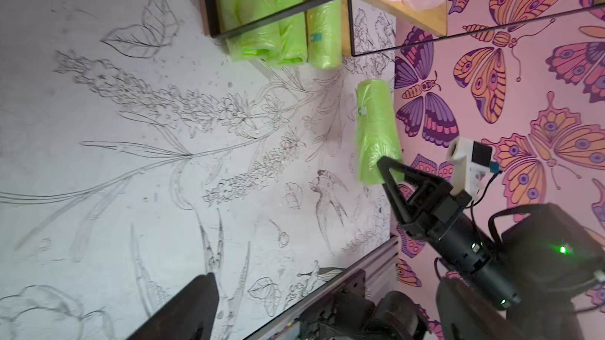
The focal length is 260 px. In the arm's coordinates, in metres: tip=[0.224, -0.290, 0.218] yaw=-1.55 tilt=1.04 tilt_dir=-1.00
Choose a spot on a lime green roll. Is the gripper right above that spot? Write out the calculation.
Lime green roll: at (325, 16)
Going straight down, the gripper lands at: (125, 211)
Error right in the image ≈ 0.207 m
Error up in the image ≈ 0.218 m
Image right, in the arm's axes = (cos(yaw), sin(yaw)) = (cos(-1.55), sin(-1.55)) = (0.021, -1.000)
Image up, in the arm's axes = (-sin(yaw), cos(yaw)) = (1.000, 0.021)
Move = error right × image right + error up × image up = 0.207 × (0.021, -1.000) + 0.218 × (1.000, 0.021) = (0.222, -0.202) m
New position = tip + move = (0.224, -0.290) + (0.222, -0.202) = (0.446, -0.492) m
Distance to move = √(0.222² + (-0.202)²) = 0.300 m
Lined up (within 0.02 m)? 0.300 ≥ 0.02, so no
